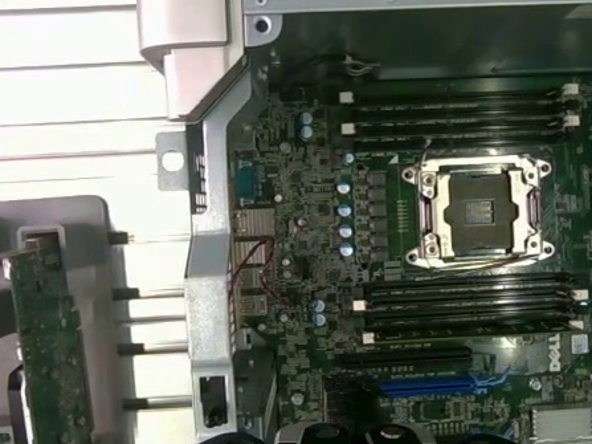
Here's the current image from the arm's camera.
How much deeper does pixel (350, 345) sit in the image than pixel (19, 338)? A rough figure will do. Tell me briefly.
2 in more distance.
Which sits in front relative to the camera, pixel (571, 37) or pixel (492, 245)? Tell me briefly.
pixel (571, 37)
So how far away from us is the motherboard at (591, 214) in this picture? A rough figure will do. Tell me briefly.
Close to 14 in.
Would you say pixel (88, 60) sits under 36 in away from the camera? Write 1 for yes and 0 for no.
1
How far away from the viewer does pixel (17, 47) sit? A rough figure will do. Answer in a sentence.
Pixel (17, 47) sits about 15 in away.
Camera-to-pixel (248, 158) range? A rough figure will do. Answer in a sentence.
I'd say 14 in.
